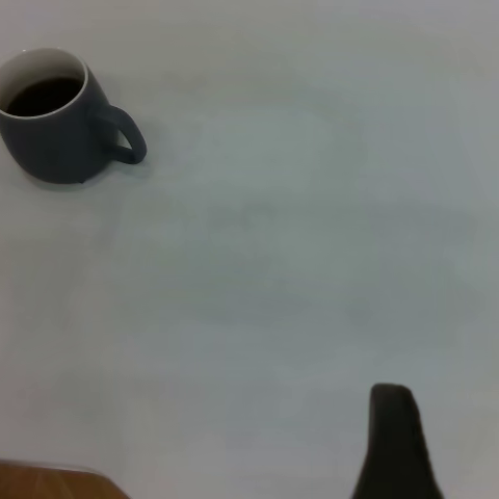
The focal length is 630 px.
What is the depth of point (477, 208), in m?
0.564
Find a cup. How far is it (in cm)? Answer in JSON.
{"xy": [59, 125], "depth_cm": 51.3}
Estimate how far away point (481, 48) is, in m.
0.663
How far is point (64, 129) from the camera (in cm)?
51.8
